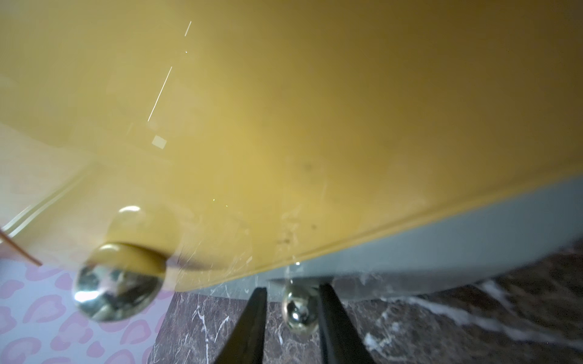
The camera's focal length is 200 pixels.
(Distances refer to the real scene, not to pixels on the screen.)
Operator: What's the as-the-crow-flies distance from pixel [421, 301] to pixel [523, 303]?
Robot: 4.0 cm
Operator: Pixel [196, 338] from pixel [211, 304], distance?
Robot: 5.4 cm
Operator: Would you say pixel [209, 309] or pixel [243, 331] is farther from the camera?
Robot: pixel [209, 309]
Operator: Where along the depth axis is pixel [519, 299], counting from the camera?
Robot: 8.7 cm
